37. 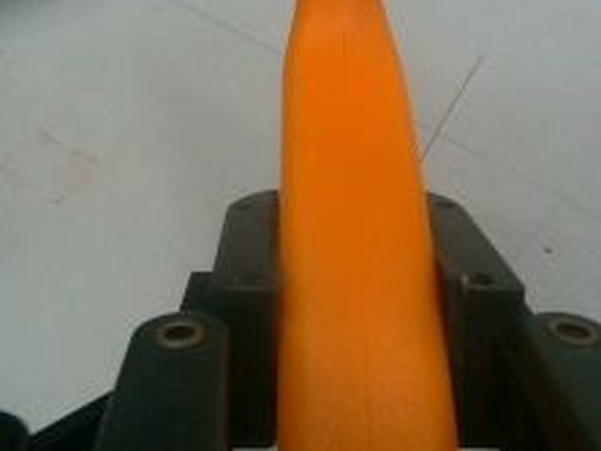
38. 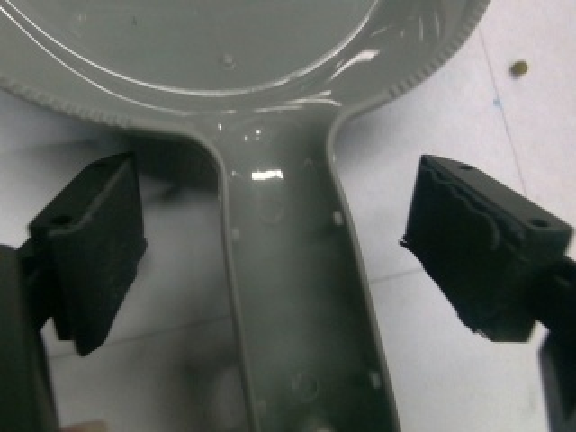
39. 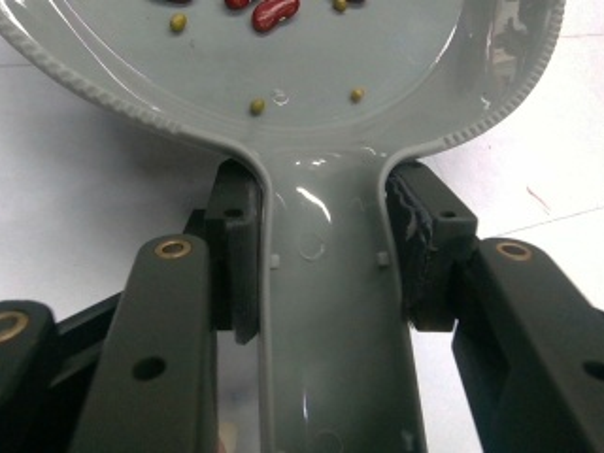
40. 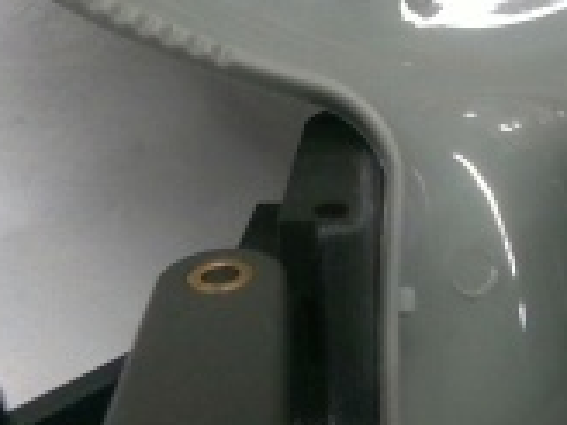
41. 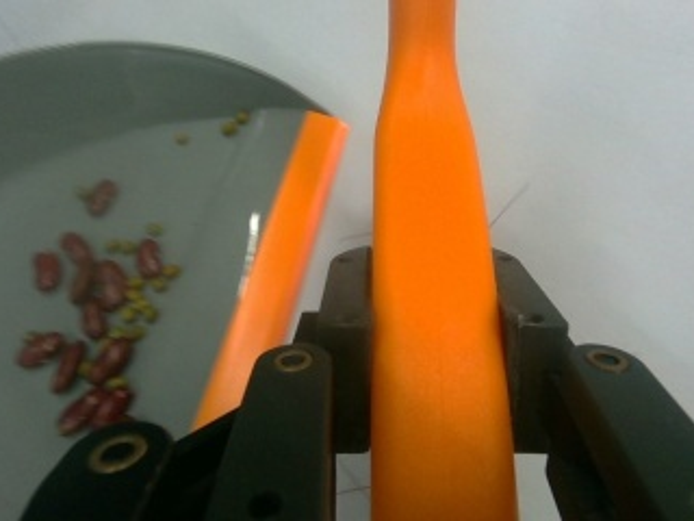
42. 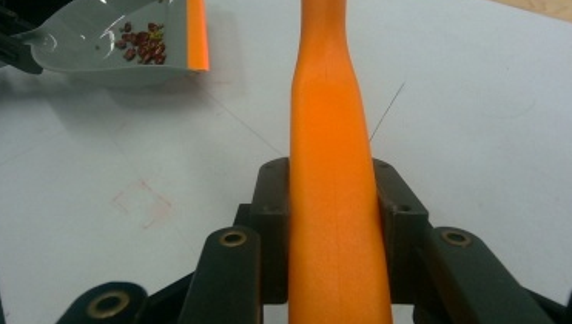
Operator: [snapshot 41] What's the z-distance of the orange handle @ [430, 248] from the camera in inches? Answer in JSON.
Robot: {"result_in": 3.5}
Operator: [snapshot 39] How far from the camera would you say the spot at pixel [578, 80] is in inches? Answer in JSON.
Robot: {"result_in": 8.1}
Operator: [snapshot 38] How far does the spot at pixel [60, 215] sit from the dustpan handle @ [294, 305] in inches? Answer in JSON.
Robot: {"result_in": 2.0}
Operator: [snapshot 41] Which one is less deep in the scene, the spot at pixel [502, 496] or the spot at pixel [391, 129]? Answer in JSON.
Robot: {"result": "spot at pixel [502, 496]"}
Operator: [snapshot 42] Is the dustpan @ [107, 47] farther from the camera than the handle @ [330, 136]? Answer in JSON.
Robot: {"result": true}
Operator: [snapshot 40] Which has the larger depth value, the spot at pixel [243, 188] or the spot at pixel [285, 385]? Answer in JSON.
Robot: {"result": "spot at pixel [243, 188]"}
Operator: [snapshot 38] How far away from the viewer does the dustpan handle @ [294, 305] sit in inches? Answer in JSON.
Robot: {"result_in": 3.5}
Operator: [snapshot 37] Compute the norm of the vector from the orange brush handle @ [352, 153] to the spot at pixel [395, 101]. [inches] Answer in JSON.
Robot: {"result_in": 0.6}
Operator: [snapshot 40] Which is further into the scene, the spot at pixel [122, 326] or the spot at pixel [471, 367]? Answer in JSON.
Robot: {"result": "spot at pixel [122, 326]"}
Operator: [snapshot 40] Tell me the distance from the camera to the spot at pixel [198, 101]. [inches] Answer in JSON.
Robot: {"result_in": 5.8}
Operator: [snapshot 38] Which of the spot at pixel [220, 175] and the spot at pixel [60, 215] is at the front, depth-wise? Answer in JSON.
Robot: {"result": "spot at pixel [60, 215]"}
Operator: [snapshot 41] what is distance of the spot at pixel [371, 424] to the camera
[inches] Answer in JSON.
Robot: {"result_in": 3.1}
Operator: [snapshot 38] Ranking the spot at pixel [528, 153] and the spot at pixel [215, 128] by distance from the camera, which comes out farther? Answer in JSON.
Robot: {"result": "spot at pixel [528, 153]"}
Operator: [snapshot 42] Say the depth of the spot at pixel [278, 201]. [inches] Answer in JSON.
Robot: {"result_in": 3.2}
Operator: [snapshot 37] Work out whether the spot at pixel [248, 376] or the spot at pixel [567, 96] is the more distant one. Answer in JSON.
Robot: {"result": "spot at pixel [567, 96]"}
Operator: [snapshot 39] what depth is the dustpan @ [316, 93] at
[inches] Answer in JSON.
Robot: {"result_in": 4.8}
